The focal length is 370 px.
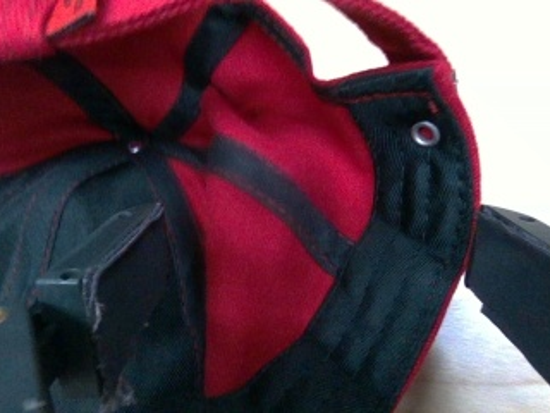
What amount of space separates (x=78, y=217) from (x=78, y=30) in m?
0.070

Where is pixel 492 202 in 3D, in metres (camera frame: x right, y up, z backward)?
(0.081, 0.002, -0.137)

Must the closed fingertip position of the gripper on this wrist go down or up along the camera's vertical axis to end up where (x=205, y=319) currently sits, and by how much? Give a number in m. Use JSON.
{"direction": "down", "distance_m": 0.026}

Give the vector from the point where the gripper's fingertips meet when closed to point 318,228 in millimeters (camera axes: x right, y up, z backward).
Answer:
(3, 0, 3)

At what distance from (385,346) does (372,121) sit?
0.181 ft

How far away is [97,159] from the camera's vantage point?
0.498ft

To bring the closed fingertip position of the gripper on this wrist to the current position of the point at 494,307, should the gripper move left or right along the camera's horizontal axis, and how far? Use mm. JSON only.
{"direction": "right", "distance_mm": 40}

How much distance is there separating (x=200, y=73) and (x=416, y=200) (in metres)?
0.075

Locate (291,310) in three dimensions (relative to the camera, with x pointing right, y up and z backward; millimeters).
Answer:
(5, -28, -102)

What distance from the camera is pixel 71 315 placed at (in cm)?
6.4

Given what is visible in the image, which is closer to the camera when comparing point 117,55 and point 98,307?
point 98,307

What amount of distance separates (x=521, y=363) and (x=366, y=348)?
2.16 inches

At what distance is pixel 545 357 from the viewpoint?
70 millimetres

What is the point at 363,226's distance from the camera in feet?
0.341

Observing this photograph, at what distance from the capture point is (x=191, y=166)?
0.142 meters

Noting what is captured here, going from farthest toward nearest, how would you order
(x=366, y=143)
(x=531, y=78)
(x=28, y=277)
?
(x=531, y=78) → (x=28, y=277) → (x=366, y=143)

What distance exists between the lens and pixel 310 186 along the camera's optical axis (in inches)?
4.40

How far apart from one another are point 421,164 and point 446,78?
2.2 cm

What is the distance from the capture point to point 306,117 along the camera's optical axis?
0.353 feet

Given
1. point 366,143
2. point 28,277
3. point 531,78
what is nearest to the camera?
point 366,143

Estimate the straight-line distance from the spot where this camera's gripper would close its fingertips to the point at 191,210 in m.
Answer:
0.043

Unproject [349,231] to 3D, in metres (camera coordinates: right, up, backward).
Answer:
(0.021, -0.007, -0.106)

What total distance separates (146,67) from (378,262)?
8.9 cm

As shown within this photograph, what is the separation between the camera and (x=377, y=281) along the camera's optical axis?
0.096m

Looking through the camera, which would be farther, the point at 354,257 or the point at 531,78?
the point at 531,78

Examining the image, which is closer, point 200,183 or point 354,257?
point 354,257

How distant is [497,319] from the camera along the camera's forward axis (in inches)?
3.28
